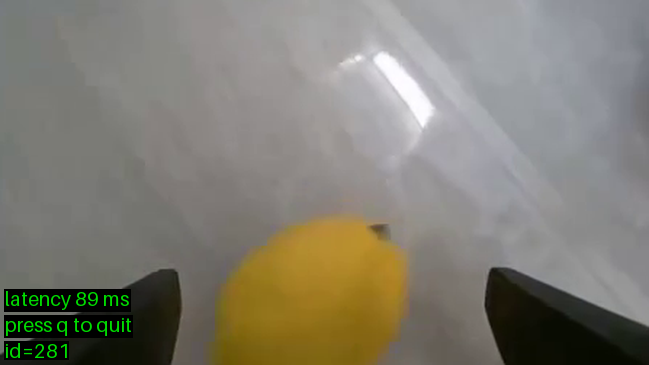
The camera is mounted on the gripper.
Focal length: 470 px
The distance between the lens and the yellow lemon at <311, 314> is 14.2 centimeters.
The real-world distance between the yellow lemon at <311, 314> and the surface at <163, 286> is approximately 6.2 centimeters.
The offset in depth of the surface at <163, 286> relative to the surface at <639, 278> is -7.9 centimeters.
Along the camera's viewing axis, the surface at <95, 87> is 19.2 centimeters out.
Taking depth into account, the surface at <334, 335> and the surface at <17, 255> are 14.5 centimeters apart.
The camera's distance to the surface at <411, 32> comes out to 18.2 centimeters.
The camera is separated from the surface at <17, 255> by 19.2 centimeters.
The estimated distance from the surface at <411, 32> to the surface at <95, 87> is 12.9 centimeters.
